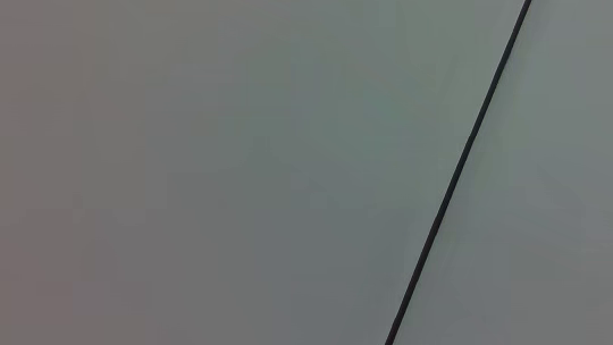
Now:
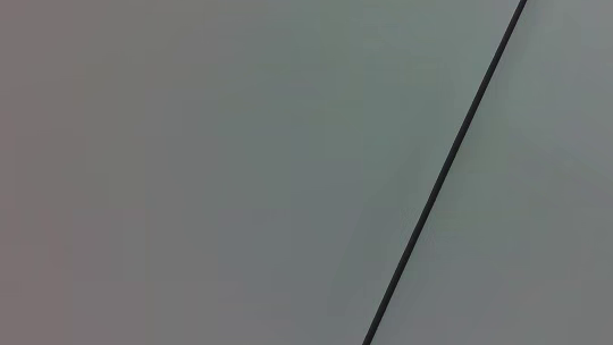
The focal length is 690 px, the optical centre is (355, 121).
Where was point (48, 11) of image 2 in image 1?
[24, 124]
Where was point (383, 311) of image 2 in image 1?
out of view
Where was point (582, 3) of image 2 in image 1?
[543, 101]
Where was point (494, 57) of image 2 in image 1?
[461, 154]
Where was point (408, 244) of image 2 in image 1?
out of view
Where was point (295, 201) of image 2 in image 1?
[270, 306]
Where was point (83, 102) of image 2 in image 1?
[57, 214]
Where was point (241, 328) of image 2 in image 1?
out of view
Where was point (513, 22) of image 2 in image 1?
[478, 120]
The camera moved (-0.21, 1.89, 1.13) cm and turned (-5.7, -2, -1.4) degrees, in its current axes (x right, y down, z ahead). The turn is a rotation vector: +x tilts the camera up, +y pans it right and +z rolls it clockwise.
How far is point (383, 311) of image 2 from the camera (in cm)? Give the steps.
Same point in image 1: out of view, so can't triangulate
Depth: about 37.9 cm
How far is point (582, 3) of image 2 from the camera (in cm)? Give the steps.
Same point in image 1: (543, 101)
Lens distortion: small
Corrected for the turn = (543, 101) rotated by (5.7, 2, 1.4) degrees = (572, 36)
Parallax in y = 36 - 3 = 33 px
Pixels from centre = 36 - 121 = -85 px
Depth = (focal length * move down - pixels from centre * move ahead) / parallax = (690 * 1.89 - (-85) * 1.13) / 33 = (1304.1 - (-96.05)) / 33 = 1400.15 / 33 = 42.4 cm
